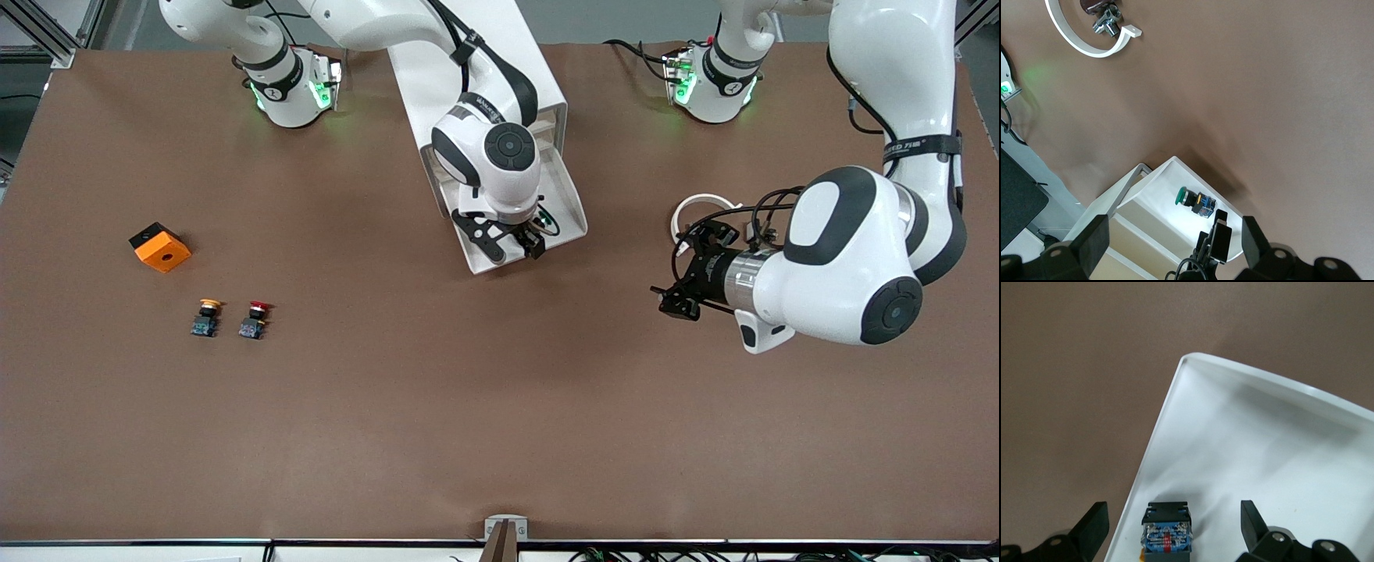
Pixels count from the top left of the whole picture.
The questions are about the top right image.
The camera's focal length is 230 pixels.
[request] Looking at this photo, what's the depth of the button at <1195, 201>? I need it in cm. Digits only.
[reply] 46.2
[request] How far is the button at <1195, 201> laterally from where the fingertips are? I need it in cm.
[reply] right 2.2
